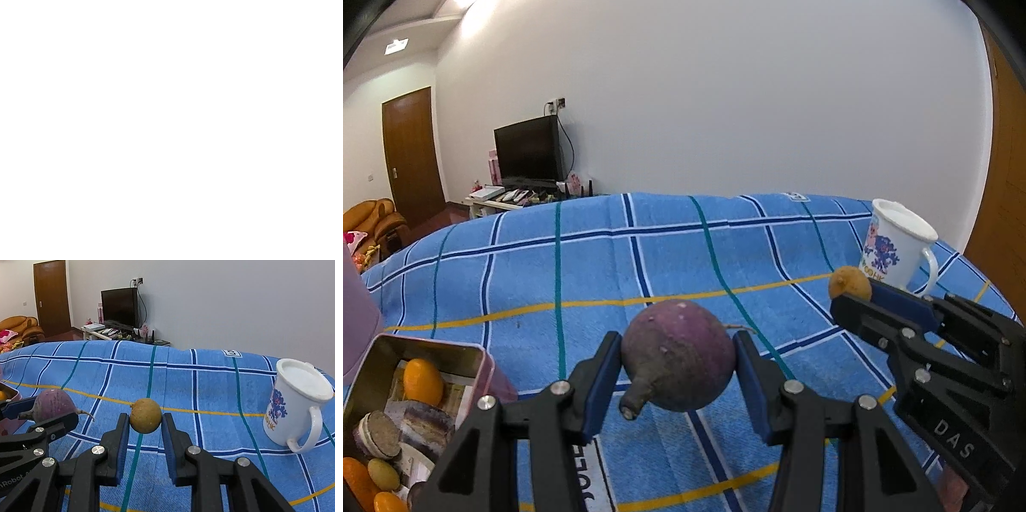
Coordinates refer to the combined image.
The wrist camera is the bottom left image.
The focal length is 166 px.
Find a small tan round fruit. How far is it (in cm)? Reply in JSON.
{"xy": [145, 415], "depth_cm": 11.3}
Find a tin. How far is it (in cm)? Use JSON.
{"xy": [7, 391], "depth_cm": 24.0}
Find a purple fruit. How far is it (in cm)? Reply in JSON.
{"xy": [54, 402], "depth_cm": 13.8}
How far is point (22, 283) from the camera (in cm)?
277.4
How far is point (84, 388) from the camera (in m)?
0.28
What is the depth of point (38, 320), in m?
3.42
